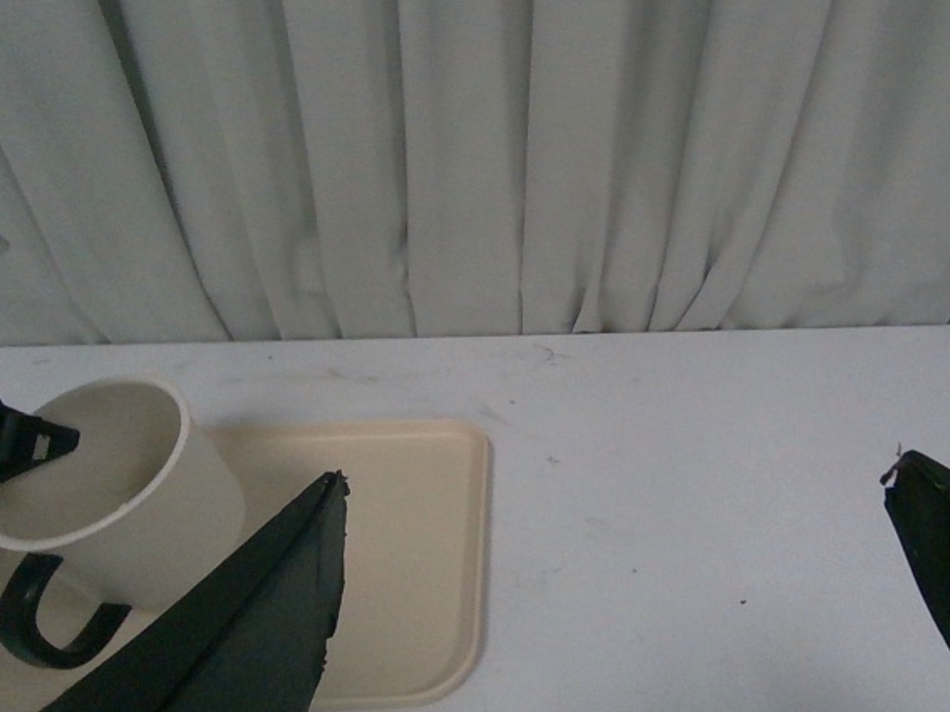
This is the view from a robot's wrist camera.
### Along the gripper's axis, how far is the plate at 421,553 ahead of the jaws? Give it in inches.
For the fingertips to be even with the plate at 421,553, the arm must advance 8.2 inches.

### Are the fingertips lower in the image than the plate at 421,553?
No.

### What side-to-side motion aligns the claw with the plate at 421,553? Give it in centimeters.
The left-right offset of the plate at 421,553 with respect to the end effector is 8.0 centimeters left.

